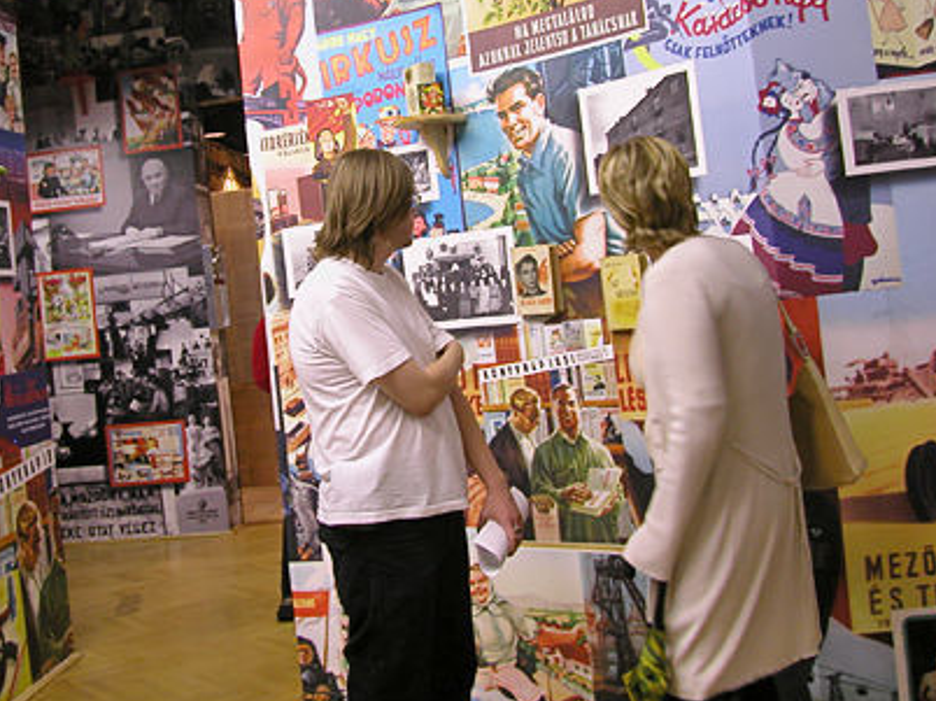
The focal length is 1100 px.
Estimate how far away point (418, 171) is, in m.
3.887
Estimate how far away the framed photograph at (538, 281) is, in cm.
356.8
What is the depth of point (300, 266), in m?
4.168
